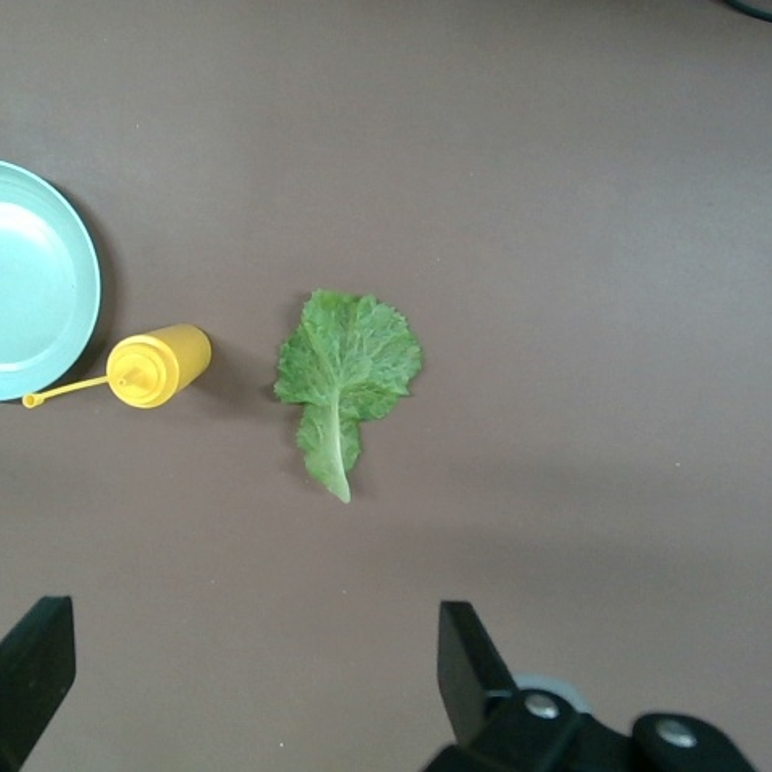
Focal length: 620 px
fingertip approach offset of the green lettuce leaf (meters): 0.359
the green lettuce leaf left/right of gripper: right
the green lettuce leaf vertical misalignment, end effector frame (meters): up: 0.044
